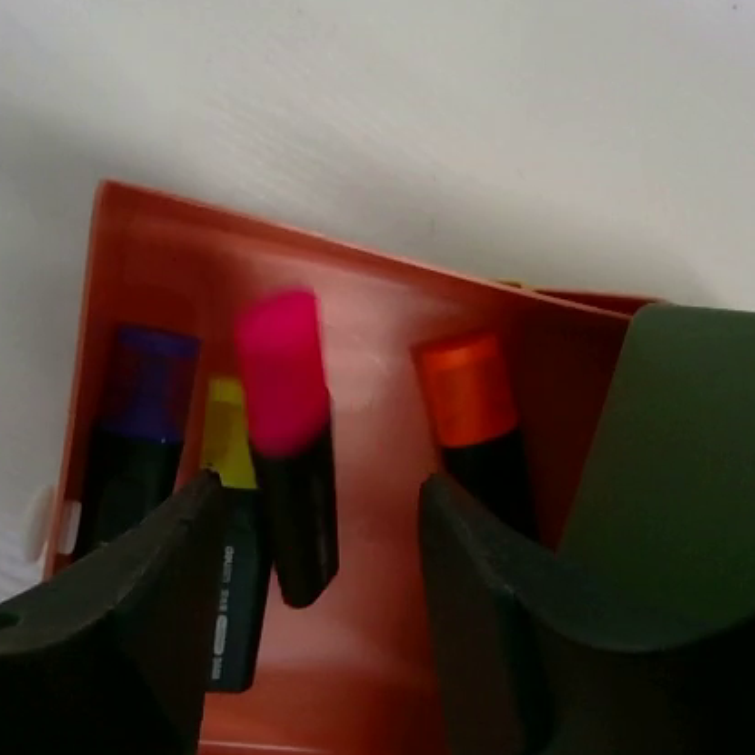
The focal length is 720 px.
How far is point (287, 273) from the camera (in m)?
0.229
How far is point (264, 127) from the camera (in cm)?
28.7
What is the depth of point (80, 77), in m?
0.265
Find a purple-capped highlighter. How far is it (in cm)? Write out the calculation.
Pixel: (137, 436)
Edges: (90, 439), (180, 454)
Size in the image = √((180 - 90)² + (454 - 439)²) = 91 px
True size ≈ 2.7 cm
Distance from the camera = focal length × true size / size in the image = 720 × 2.7 / 91 = 21.4 cm
